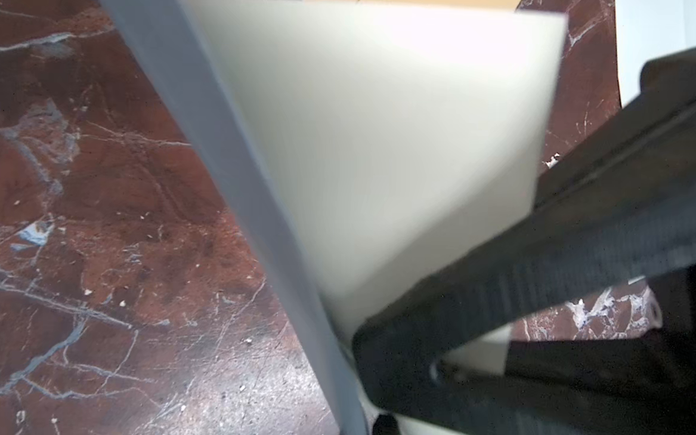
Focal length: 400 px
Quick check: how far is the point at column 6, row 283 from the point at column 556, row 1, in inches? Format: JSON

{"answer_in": 15}

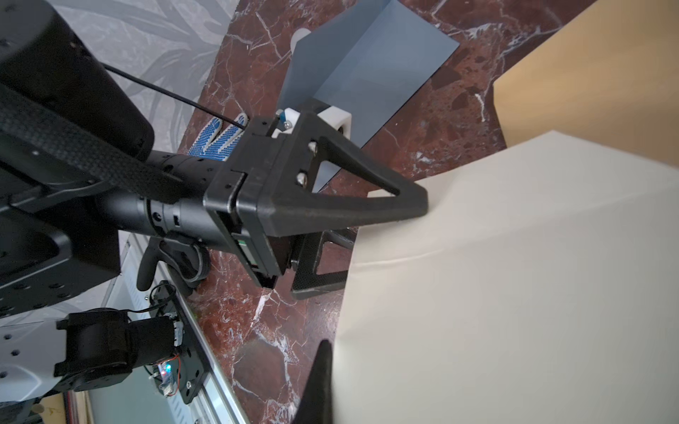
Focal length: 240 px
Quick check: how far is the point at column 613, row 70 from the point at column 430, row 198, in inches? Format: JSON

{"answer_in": 7}

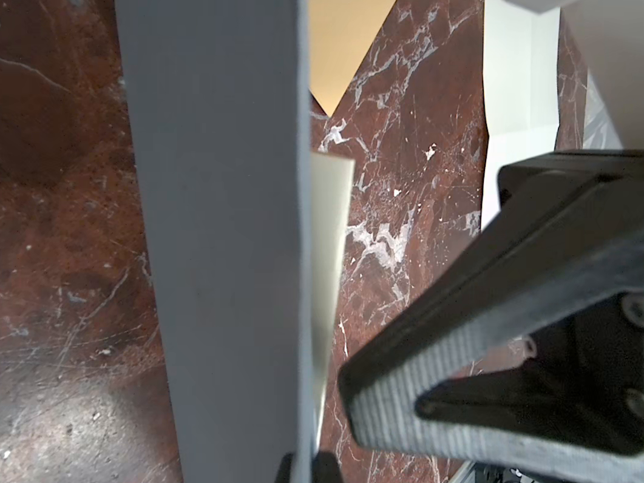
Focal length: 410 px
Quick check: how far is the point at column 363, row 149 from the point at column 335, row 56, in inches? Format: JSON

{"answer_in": 2}

